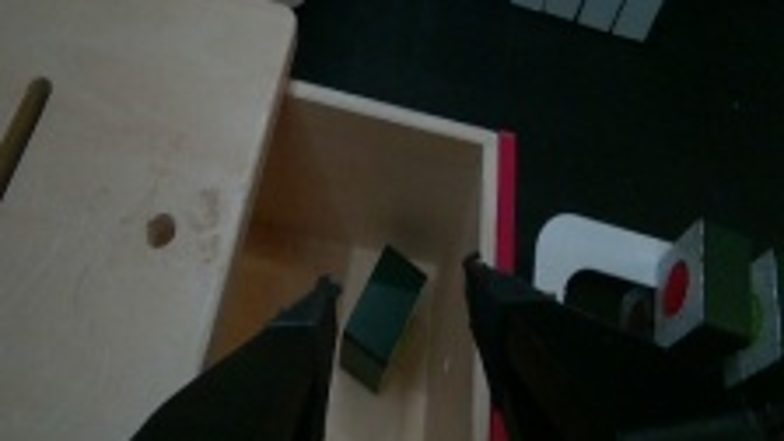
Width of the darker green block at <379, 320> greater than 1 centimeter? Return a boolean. true
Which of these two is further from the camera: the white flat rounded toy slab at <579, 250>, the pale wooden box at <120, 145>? the white flat rounded toy slab
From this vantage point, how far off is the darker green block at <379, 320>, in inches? 8.8 inches
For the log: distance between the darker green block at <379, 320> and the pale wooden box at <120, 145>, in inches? 4.2 inches
